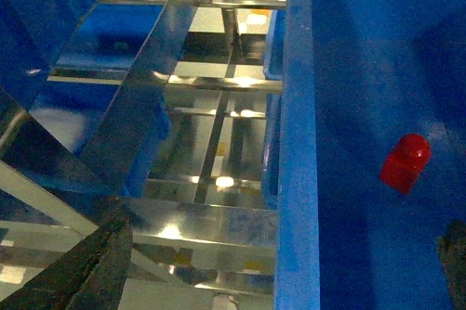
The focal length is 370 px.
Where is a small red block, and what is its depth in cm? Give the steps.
Pixel: (406, 162)
Endpoints: (391, 152), (421, 171)
Size in the image = √((421 − 391)² + (171 − 152)²) = 36 px
True size ≈ 3.1 cm
Depth = focal length × true size ÷ size in the image = 370 × 3.1 ÷ 36 = 31.9 cm
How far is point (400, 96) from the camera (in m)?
0.446
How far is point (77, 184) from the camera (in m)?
0.304
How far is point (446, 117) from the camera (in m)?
0.424
